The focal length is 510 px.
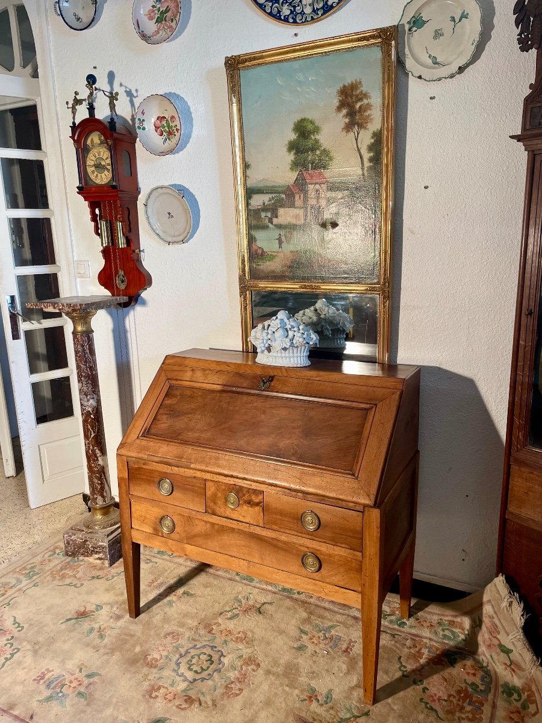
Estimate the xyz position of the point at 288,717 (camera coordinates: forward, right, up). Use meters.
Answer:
(1.83, 0.06, -1.27)

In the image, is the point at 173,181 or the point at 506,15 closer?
the point at 506,15

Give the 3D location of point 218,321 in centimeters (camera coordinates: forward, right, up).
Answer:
(275, -28, 21)

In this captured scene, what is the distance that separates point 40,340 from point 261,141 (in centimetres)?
191

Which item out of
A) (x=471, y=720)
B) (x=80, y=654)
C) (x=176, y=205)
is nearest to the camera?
(x=471, y=720)

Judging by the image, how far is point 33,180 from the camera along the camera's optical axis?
310 cm

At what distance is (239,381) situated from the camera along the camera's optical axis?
7.24 ft

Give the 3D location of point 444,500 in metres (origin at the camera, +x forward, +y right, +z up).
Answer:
(2.38, 0.80, -0.64)

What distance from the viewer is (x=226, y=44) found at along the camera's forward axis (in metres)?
2.41

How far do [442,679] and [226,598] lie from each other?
3.27ft

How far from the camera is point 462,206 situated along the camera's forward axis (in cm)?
211

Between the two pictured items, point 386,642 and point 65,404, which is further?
point 65,404

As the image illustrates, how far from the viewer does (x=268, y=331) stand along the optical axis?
223cm

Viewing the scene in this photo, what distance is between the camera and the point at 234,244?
8.61 feet

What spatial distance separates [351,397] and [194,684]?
4.12 feet

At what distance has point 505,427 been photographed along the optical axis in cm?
220

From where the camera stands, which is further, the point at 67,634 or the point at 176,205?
the point at 176,205

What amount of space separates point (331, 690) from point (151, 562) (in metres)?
1.20

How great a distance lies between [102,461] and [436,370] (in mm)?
1823

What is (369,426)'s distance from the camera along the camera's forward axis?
187 cm

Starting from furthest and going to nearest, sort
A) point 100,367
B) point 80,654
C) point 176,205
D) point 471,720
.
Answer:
point 100,367
point 176,205
point 80,654
point 471,720

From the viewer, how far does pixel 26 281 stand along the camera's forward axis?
3.17 meters

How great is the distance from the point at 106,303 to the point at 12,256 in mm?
926
